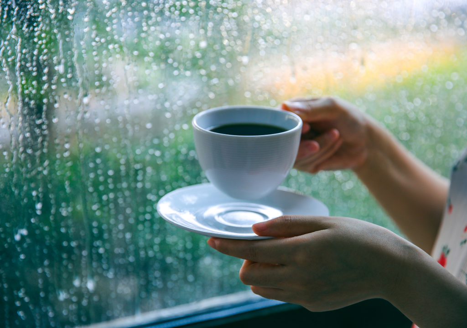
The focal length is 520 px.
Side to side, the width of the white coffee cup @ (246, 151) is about eight centimetres.
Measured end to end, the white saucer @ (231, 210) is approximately fifteen centimetres.
